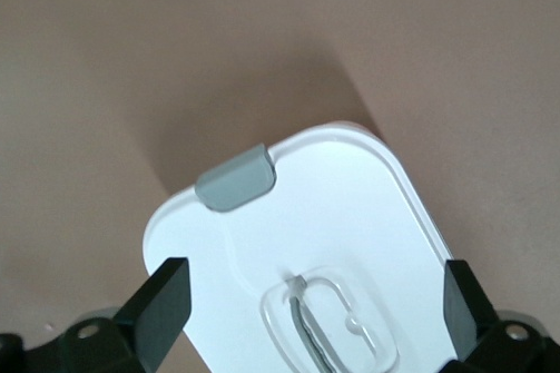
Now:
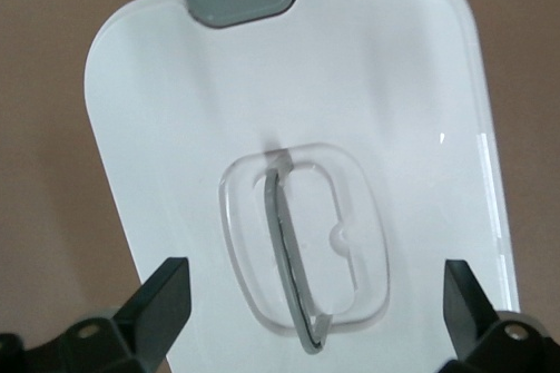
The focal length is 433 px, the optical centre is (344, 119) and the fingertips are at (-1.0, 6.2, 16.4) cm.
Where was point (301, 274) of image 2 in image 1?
[333, 354]
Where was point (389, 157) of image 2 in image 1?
[369, 264]
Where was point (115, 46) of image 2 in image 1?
[162, 239]
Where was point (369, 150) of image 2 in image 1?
[355, 262]
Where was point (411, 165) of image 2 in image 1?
[386, 265]
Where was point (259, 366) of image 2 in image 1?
out of view
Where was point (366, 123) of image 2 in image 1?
[348, 246]
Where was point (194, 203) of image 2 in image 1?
[245, 326]
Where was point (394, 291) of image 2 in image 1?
[400, 347]
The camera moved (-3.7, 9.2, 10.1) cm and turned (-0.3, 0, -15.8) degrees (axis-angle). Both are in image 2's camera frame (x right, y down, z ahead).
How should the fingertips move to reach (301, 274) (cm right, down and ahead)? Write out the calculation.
Same point in image 1: (333, 354)
Lens distortion: small
With the camera's turn undone = (333, 354) rotated by (0.3, 0, 15.8) degrees = (270, 339)
Parallax in y = 339 - 274 = 65 px
Pixels from centre = 339 - 119 = 220 px
Depth = (focal length * move down - pixels from centre * move ahead) / parallax = (433 * 9.2 - 220 * 10.1) / 65 = (3983.6 - 2222) / 65 = 1761.6 / 65 = 27.1 cm
Right of the camera = (x - centre x) * depth / focal length = (301 - 344) * 27.1 / 433 = -2.7 cm
Down from the camera = (y - centre y) * depth / focal length = (274 - 119) * 27.1 / 433 = 9.7 cm
From the fingertips = (right, down, depth) - fingertips = (-2.7, 9.7, 27.1) - (-1.0, 6.2, 16.4) = (-1.7, 3.5, 10.7) cm
Between the fingers? no
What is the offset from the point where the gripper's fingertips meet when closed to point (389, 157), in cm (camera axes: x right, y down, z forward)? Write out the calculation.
Same point in image 1: (369, 264)
Lens distortion: small
With the camera's turn undone = (369, 264) rotated by (0.3, 0, 15.8) degrees = (329, 263)
Parallax in y = 263 - 157 = 106 px
Pixels from centre = 263 - 119 = 144 px
Depth = (focal length * move down - pixels from centre * move ahead) / parallax = (433 * 9.2 - 144 * 10.1) / 106 = (3983.6 - 1454.4) / 106 = 2529.2 / 106 = 23.9 cm
Right of the camera = (x - centre x) * depth / focal length = (389 - 344) * 23.9 / 433 = 2.5 cm
Down from the camera = (y - centre y) * depth / focal length = (157 - 119) * 23.9 / 433 = 2.1 cm
From the fingertips = (right, down, depth) - fingertips = (2.5, 2.1, 23.9) - (-1.0, 6.2, 16.4) = (3.5, -4.1, 7.5) cm
Between the fingers? no
